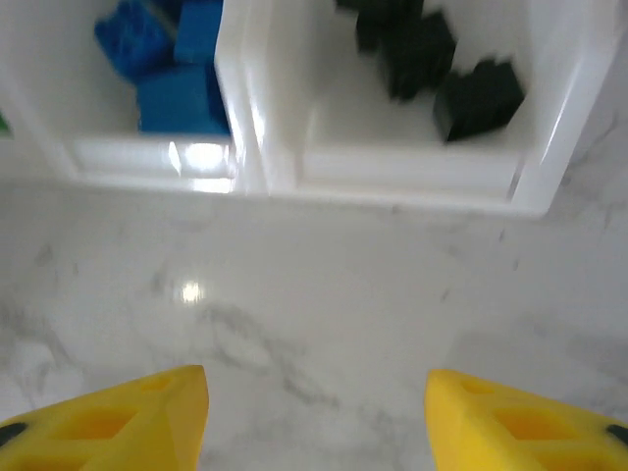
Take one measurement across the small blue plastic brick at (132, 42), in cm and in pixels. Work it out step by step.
Real span ~ 3.2 cm
Edges: (109, 59), (159, 24)
Span in the image = sqrt((159 - 109)**2 + (59 - 24)**2) = 61 px
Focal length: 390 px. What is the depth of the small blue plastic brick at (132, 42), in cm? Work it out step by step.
Distance = focal length * real span / span in the image = 390 * 3.2 / 61 = 20.5 cm
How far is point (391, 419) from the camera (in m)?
0.18
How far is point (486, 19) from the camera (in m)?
0.20
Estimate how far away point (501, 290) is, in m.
0.18
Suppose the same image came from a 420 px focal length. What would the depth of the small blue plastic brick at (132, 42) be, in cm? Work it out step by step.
Distance = focal length * real span / span in the image = 420 * 3.2 / 61 = 22.0 cm
